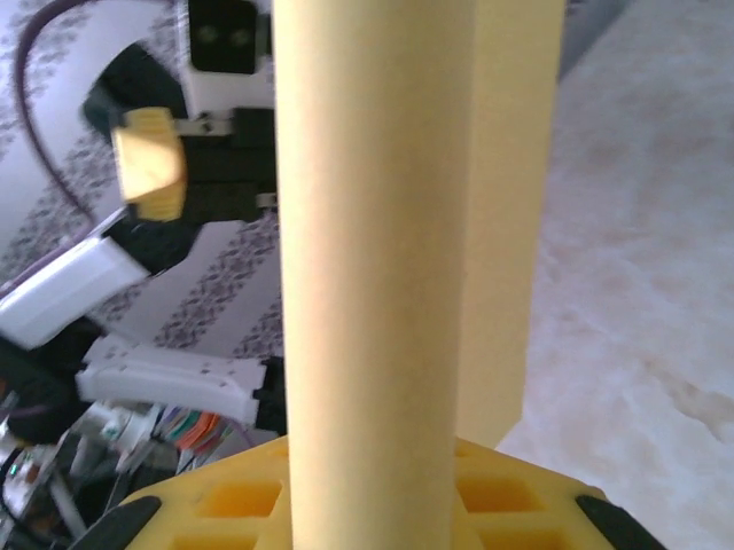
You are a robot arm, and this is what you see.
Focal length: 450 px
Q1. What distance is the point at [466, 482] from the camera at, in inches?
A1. Approx. 2.8 inches.

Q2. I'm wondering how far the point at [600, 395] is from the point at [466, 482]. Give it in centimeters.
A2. Approx. 35.4 centimeters.

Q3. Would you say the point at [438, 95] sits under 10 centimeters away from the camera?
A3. Yes.

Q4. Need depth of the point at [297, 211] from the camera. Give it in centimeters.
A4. Approx. 4.9 centimeters.

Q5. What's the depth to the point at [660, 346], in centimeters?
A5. Approx. 35.6 centimeters.

